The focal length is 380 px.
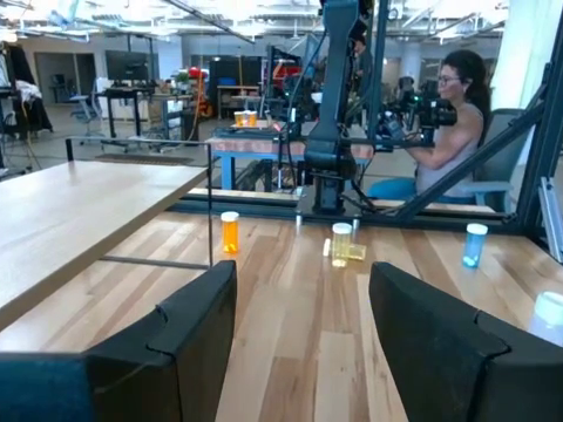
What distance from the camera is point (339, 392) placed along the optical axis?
32.9 centimetres

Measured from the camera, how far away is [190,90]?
4361mm

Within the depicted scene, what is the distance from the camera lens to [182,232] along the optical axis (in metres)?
0.669

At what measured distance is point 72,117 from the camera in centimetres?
443.7

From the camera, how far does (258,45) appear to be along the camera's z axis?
4.294 m

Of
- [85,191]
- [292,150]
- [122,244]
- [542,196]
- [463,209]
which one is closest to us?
[85,191]

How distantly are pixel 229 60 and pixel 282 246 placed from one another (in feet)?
13.598

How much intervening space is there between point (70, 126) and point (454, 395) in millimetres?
5167

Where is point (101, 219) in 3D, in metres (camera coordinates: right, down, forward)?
(-0.146, 0.007, 0.304)

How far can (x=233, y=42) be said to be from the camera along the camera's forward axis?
14.019 feet

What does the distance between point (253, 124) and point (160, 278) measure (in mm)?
1597

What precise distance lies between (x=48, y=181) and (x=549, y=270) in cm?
68.5

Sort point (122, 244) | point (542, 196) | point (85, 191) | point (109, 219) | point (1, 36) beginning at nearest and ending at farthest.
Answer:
point (109, 219) < point (85, 191) < point (122, 244) < point (542, 196) < point (1, 36)

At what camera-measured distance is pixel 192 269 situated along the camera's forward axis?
53.8 centimetres

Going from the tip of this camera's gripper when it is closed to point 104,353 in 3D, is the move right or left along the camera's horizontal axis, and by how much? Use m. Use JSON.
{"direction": "left", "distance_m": 0.035}

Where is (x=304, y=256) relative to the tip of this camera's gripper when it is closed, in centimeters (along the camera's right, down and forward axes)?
(2.7, 5.0, 48.1)

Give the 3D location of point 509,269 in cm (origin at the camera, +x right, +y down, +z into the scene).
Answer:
(33.9, 8.7, 56.6)

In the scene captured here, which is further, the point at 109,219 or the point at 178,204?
the point at 178,204

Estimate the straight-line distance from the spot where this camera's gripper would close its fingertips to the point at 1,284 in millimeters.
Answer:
190

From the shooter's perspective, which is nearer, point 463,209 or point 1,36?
point 463,209

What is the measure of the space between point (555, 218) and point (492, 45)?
431.8cm

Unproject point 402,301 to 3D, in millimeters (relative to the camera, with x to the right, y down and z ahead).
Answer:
(27, 21, 86)

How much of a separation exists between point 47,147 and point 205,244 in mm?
4578

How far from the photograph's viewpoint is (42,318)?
412mm

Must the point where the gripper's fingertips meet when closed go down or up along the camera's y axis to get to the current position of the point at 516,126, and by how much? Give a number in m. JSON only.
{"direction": "up", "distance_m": 0.162}

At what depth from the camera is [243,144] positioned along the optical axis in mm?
1727

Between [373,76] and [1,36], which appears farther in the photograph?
[1,36]
